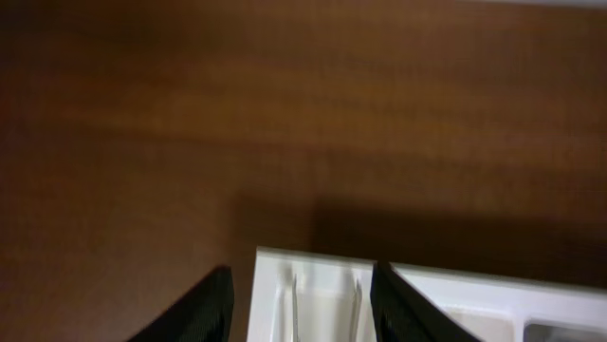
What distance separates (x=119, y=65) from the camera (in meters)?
0.29

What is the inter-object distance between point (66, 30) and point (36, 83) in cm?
5.8

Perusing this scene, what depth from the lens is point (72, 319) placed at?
26.4 centimetres

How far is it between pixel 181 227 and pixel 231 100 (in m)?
0.12

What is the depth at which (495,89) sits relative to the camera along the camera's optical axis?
10.56 inches

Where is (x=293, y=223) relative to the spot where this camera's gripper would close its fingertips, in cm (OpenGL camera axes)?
(-0.9, -1.1, -16.9)

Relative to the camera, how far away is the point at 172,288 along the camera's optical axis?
0.863 feet

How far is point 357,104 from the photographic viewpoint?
0.27m

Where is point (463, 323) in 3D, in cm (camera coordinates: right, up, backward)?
(12.0, -11.5, -23.1)

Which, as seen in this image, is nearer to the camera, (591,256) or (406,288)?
(406,288)

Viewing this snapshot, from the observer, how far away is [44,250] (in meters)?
0.27

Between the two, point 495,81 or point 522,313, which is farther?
point 495,81

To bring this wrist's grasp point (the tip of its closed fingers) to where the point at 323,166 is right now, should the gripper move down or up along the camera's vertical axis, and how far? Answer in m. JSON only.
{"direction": "up", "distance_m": 0.038}

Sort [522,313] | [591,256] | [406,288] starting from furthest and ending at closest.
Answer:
[591,256]
[522,313]
[406,288]

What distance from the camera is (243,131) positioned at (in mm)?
275

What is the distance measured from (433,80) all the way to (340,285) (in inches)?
7.58

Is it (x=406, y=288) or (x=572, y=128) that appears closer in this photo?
(x=406, y=288)

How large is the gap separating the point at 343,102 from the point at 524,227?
0.18m

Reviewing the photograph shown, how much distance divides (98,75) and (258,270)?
0.790 feet

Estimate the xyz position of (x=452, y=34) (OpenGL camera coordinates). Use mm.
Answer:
(133, 124, -275)

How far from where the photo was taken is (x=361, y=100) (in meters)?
0.27

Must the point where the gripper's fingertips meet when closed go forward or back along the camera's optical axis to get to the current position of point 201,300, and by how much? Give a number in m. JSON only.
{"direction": "back", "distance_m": 0.025}

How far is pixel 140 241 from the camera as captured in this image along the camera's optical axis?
0.27 metres

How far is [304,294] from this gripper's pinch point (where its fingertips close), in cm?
17.3

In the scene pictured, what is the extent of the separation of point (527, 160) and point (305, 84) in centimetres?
20.2

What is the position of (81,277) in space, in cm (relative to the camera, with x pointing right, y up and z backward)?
(-19.7, -9.3, -26.8)

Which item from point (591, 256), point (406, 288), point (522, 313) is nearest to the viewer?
point (406, 288)
